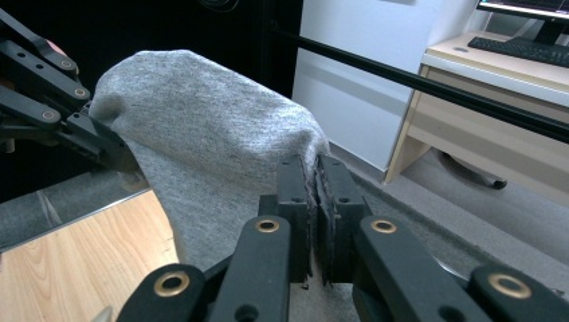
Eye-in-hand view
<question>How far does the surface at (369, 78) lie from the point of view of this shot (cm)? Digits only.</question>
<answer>144.3</answer>
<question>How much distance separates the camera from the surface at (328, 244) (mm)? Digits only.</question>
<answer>80</answer>
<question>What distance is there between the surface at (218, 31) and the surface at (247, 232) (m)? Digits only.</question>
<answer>1.562</answer>
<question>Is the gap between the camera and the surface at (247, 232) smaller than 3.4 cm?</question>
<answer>No</answer>
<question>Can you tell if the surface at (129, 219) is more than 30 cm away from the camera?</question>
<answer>Yes</answer>
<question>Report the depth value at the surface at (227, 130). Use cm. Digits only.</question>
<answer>12.4</answer>
